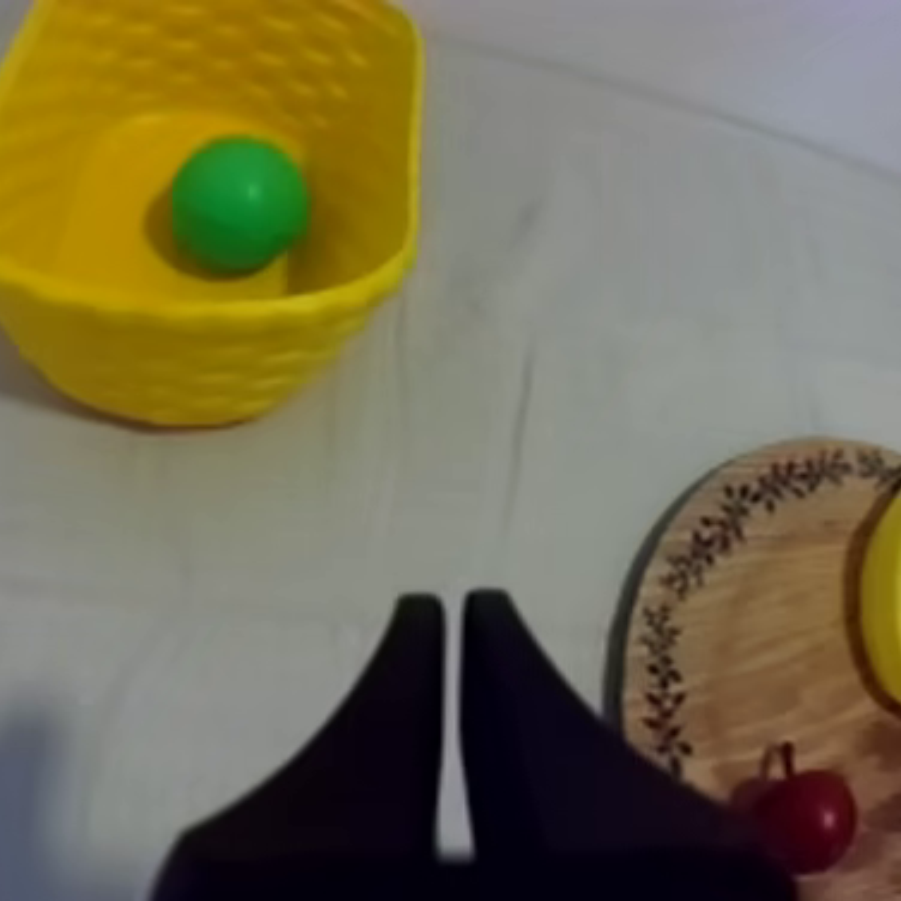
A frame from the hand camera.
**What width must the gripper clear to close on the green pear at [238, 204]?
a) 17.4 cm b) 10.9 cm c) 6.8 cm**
c) 6.8 cm

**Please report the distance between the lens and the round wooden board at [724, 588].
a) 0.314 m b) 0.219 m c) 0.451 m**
c) 0.451 m

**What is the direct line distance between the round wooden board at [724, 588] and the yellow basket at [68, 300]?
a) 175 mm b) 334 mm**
b) 334 mm

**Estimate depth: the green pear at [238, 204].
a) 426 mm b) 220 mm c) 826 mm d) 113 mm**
a) 426 mm

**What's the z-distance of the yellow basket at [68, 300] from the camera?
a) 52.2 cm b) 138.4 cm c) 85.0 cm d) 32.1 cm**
d) 32.1 cm

